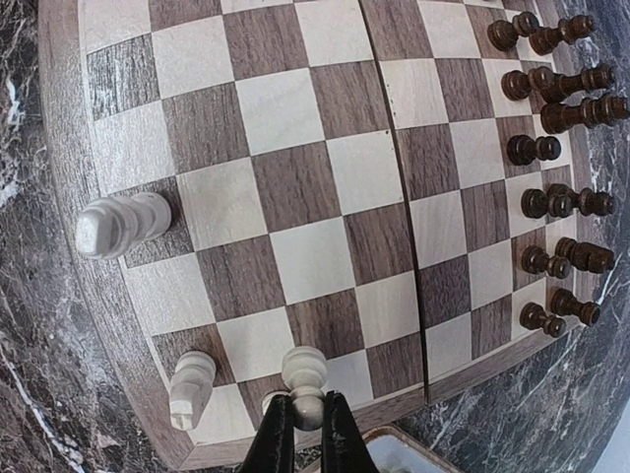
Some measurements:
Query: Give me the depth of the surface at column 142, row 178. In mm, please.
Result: 119
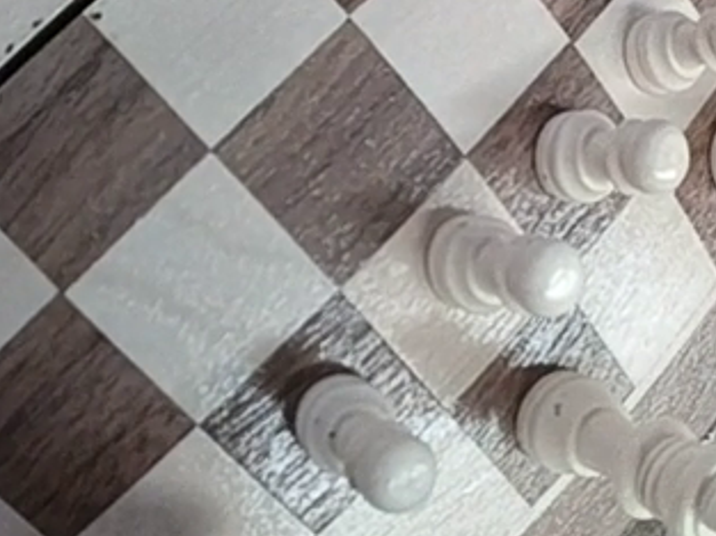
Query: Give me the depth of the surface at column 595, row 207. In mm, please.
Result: 140
